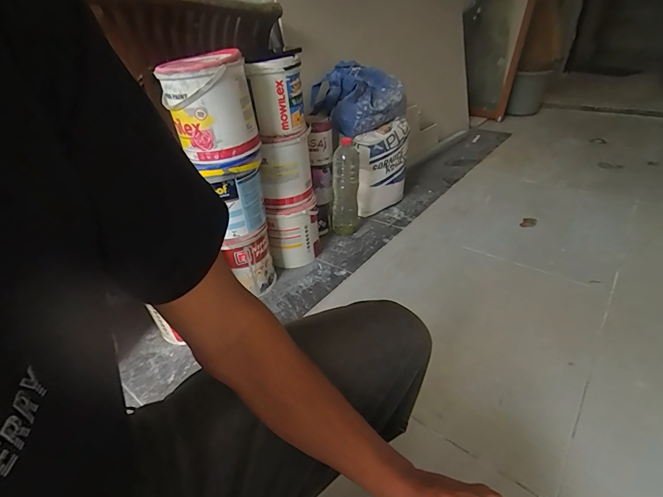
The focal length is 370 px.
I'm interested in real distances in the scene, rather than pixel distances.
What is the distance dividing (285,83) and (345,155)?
0.994ft

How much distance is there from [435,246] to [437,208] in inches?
10.66

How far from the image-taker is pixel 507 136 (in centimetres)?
195.7

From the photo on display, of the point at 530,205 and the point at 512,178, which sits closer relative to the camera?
the point at 530,205

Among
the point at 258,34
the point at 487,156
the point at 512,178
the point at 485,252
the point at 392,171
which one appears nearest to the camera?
the point at 258,34

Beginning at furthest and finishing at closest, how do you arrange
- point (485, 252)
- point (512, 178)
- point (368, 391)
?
1. point (512, 178)
2. point (485, 252)
3. point (368, 391)

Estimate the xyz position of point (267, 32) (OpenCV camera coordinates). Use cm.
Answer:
(-17.9, -60.2, 103.3)

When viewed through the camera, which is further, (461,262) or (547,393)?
(461,262)

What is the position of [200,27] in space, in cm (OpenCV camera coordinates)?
(-35.4, -59.9, 100.5)

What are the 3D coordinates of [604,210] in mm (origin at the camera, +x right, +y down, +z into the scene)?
(1040, -147, 1414)

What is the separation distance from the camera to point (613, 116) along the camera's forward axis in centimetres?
203.6

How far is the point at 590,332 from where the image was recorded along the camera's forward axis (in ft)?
2.774

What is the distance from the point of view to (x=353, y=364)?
0.439 meters

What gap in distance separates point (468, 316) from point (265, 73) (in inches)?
30.57

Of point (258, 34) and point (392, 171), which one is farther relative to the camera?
point (392, 171)

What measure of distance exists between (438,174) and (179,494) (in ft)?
5.562

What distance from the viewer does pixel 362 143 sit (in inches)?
48.45

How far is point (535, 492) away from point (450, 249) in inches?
27.84

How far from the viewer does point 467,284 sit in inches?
40.23

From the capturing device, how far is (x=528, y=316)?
3.007 feet

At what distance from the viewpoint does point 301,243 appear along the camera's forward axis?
1090mm

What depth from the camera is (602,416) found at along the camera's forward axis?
2.355ft

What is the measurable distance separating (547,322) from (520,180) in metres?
0.858
